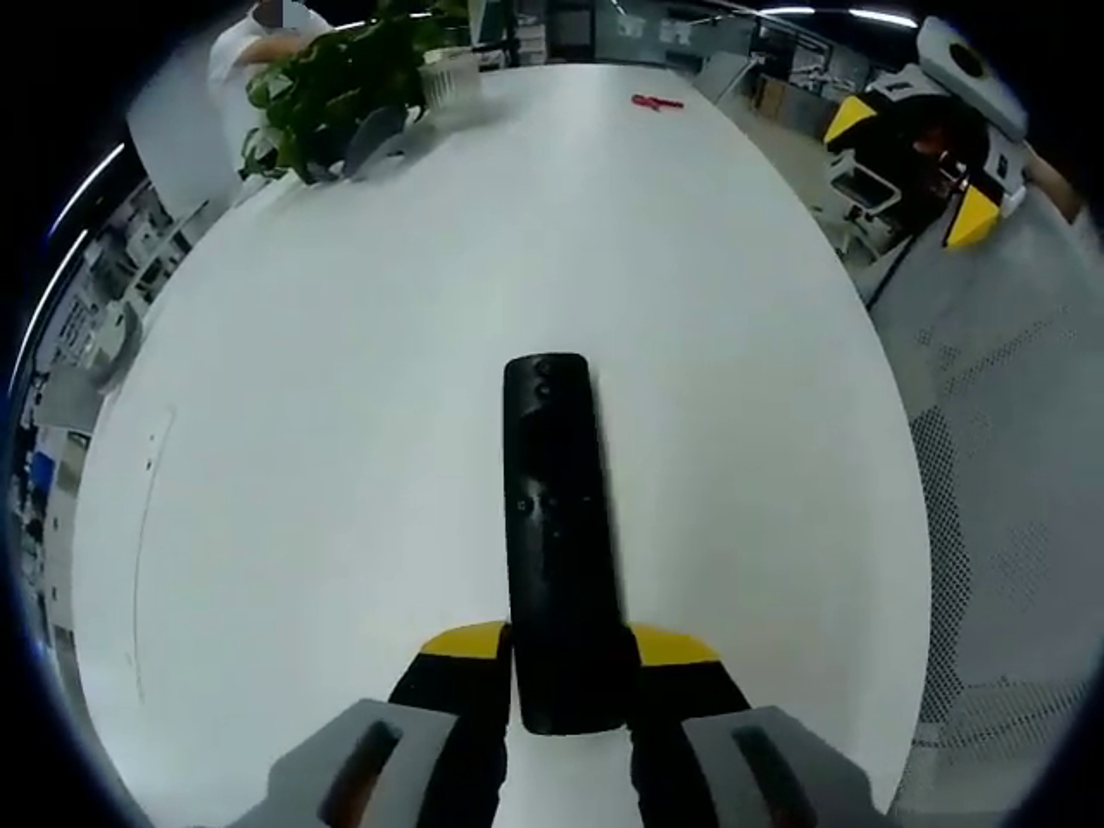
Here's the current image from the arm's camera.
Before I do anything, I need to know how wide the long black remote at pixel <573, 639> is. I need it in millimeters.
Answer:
35
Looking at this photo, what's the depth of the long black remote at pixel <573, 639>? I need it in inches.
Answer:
4.1
